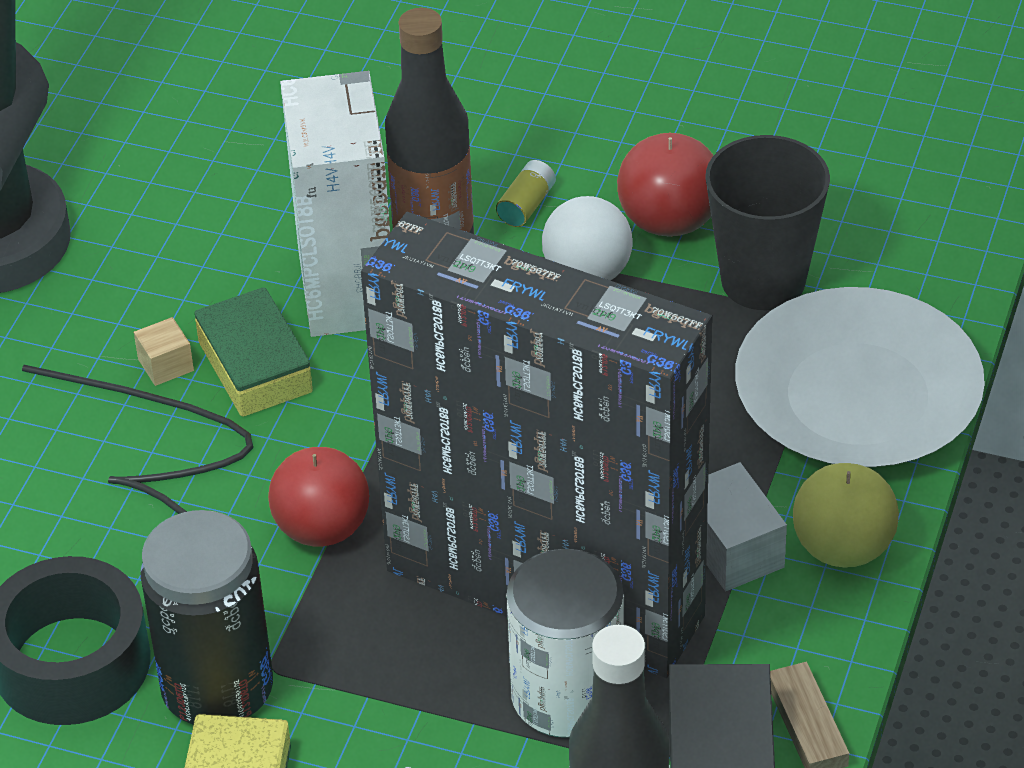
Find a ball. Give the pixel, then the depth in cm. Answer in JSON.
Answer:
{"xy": [588, 237], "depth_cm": 230.7}

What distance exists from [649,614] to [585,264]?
1.138 feet

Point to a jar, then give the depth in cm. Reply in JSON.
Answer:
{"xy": [206, 616], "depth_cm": 199.6}

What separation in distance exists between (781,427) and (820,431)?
31 millimetres

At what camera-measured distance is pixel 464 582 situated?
2.135 meters

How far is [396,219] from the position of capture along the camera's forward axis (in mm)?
2328

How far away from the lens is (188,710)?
2069 mm

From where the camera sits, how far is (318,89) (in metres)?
2.261

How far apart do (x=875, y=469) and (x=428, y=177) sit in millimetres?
381

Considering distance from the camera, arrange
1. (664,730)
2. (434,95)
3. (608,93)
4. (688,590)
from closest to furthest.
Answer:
(664,730), (688,590), (434,95), (608,93)

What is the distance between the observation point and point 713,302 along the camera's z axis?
7.678 feet

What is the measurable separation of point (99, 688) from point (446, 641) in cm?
23.3

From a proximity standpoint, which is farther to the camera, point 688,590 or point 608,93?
point 608,93

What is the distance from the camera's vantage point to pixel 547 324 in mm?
1924

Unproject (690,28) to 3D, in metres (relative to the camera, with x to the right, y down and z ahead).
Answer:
(0.144, -0.286, 2.557)

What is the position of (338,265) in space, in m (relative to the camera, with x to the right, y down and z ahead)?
(-0.124, -0.085, 2.280)

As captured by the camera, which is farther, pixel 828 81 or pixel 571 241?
pixel 828 81

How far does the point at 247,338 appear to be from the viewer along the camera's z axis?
2284 mm

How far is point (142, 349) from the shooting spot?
2.291 metres
